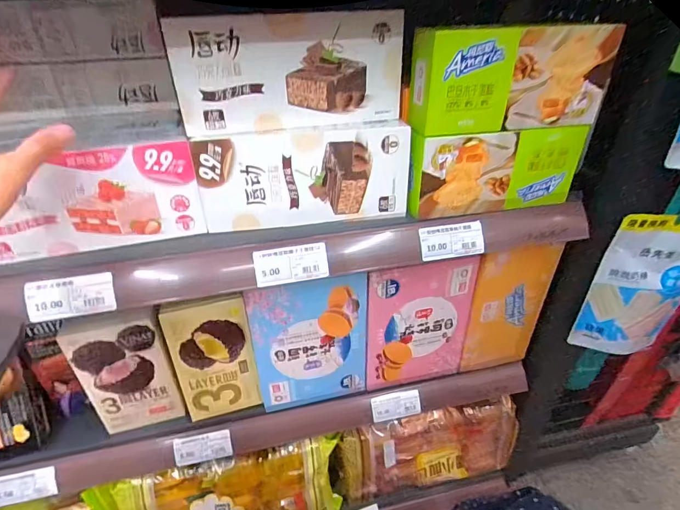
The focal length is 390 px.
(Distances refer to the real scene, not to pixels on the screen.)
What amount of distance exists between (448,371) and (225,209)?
0.425 metres

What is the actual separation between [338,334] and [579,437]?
594 mm

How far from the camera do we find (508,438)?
695 millimetres

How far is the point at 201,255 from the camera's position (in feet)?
1.671

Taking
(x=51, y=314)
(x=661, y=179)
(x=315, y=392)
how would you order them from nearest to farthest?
(x=51, y=314), (x=661, y=179), (x=315, y=392)

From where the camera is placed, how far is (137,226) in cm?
41.8

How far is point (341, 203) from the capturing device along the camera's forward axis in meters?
0.442

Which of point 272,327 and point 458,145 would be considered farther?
point 272,327

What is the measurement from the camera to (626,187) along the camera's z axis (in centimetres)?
45.0

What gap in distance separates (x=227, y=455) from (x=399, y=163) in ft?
1.559

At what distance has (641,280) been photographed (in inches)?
19.80

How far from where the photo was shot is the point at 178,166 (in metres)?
0.402

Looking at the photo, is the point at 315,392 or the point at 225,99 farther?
the point at 315,392

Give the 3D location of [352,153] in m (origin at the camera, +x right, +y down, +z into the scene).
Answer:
(0.013, -0.107, 0.414)

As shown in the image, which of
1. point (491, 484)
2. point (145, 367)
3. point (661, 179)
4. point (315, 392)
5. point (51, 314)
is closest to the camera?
point (51, 314)

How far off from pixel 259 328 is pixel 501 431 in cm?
47.7

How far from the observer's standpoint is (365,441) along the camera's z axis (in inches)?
25.37

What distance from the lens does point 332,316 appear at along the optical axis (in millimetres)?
516

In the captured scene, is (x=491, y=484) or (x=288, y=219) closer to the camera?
(x=288, y=219)

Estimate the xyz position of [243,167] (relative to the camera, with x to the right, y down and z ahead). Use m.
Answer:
(-0.100, -0.091, 0.408)

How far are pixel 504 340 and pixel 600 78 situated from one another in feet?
1.238

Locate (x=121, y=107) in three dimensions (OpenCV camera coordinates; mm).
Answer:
(-269, -181, 485)

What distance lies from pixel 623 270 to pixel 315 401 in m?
0.458
